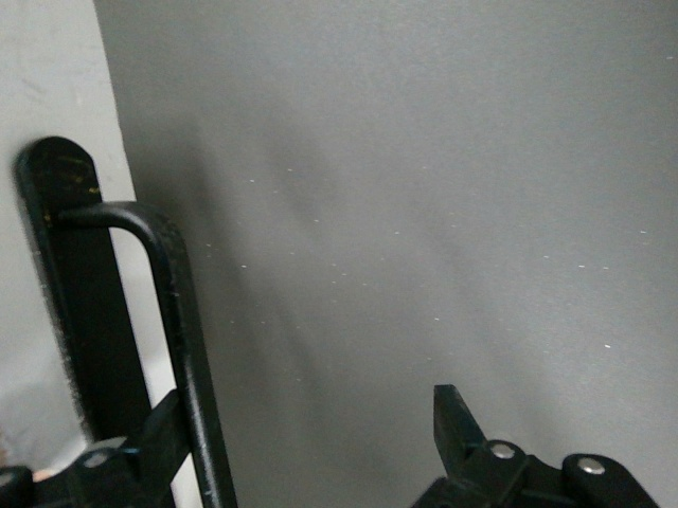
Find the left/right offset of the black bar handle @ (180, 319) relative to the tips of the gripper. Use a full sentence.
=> Seen from the wrist camera, the black bar handle @ (180, 319) is offset from the fingertips by 1.6 in to the left.
